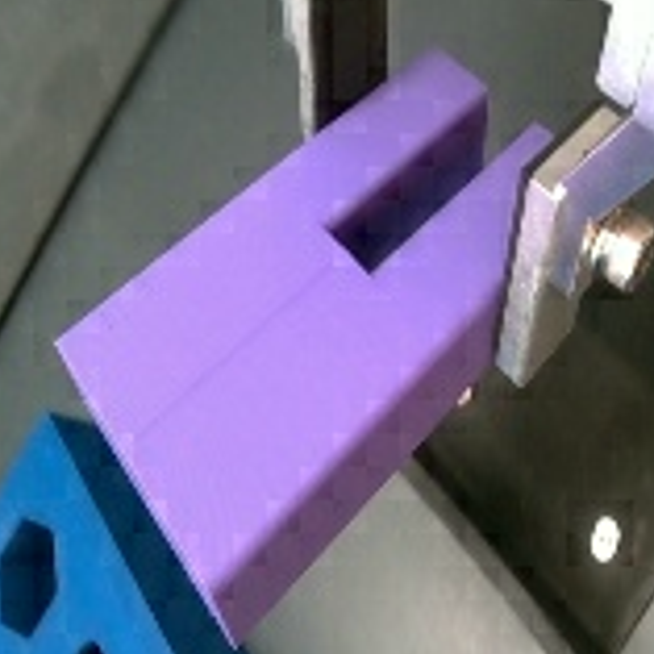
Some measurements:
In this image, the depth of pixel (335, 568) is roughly 30.1 cm.
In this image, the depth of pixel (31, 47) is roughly 41.2 cm.
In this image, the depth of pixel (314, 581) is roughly 30.5 cm.
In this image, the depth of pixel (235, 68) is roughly 39.3 cm.
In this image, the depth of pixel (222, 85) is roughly 39.5 cm.
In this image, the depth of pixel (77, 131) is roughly 42.7 cm.
